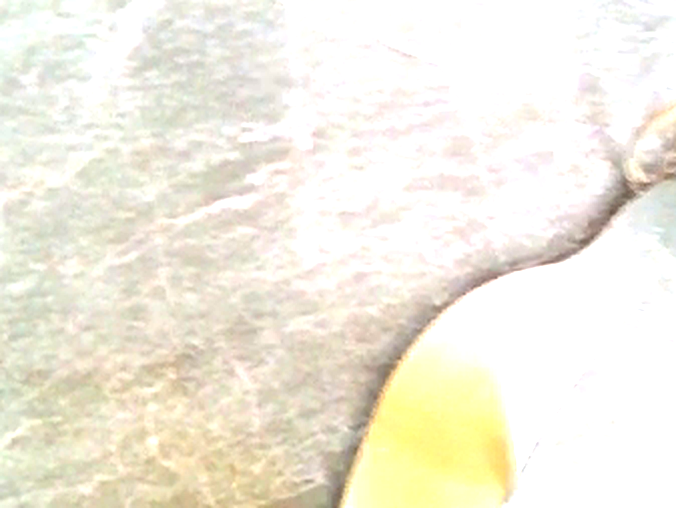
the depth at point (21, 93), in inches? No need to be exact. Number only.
3
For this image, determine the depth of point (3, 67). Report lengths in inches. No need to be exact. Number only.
3
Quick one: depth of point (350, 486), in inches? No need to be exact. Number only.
4
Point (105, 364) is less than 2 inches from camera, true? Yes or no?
no
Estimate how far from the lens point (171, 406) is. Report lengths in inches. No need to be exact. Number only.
3
